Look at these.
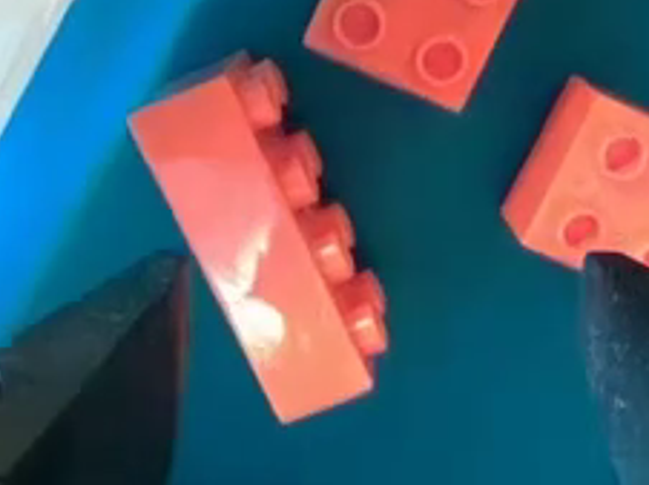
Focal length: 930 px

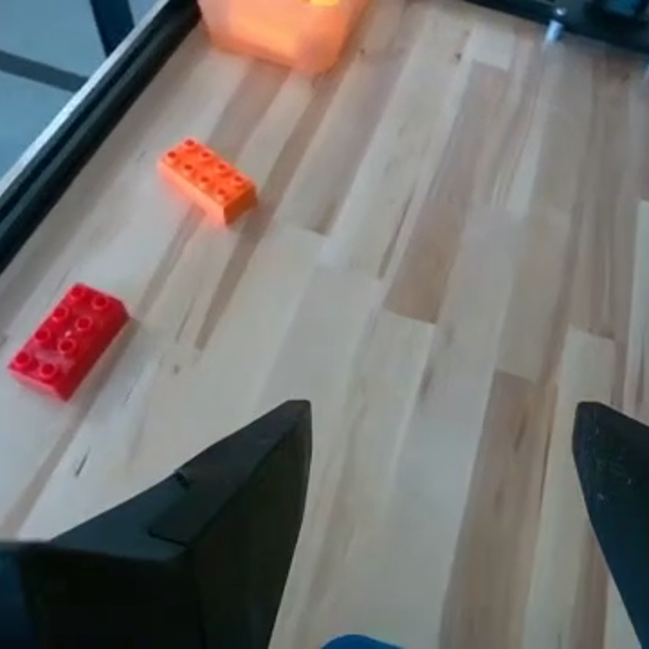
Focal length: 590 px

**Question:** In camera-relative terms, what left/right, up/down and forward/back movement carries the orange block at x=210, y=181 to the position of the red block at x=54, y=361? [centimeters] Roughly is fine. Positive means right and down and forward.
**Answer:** -6, 12, -7

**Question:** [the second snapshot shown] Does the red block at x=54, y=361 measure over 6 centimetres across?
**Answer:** No

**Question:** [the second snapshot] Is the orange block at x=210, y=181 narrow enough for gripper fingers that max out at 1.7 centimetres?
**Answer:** No

